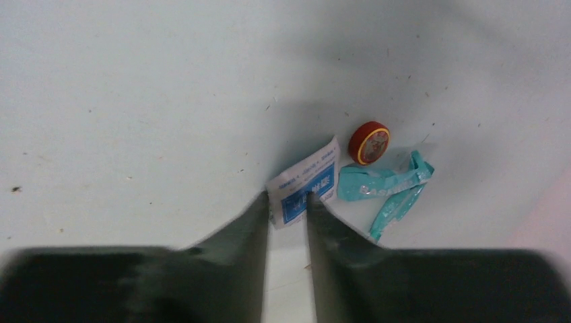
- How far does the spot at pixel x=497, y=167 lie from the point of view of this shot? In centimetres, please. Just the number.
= 31.2
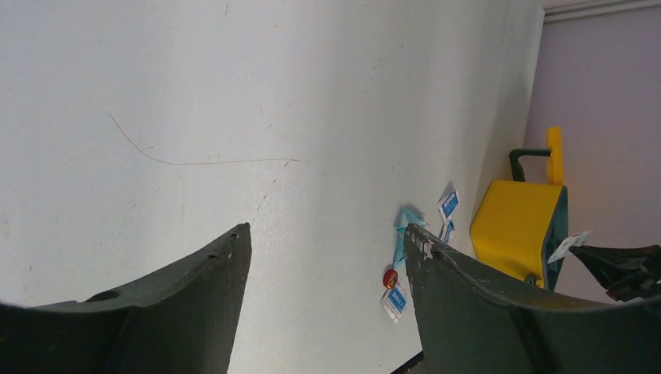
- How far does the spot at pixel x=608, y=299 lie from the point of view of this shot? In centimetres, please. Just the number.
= 77.4
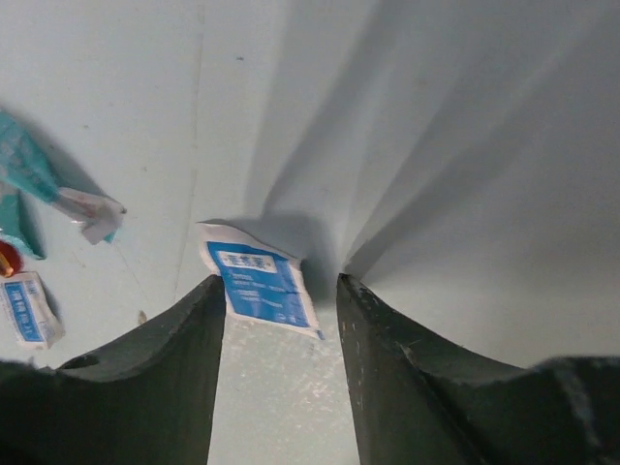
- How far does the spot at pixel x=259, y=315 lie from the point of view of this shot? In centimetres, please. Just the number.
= 17.0
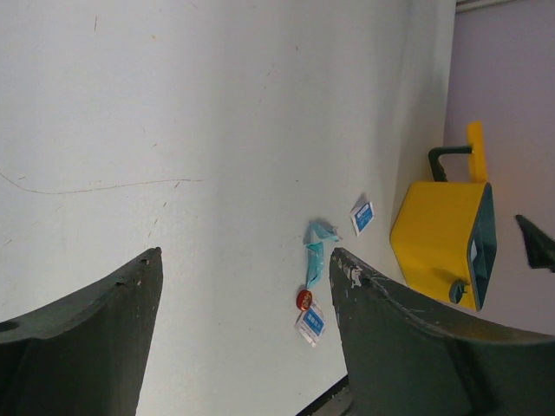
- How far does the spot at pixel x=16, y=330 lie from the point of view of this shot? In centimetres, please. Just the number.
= 6.6
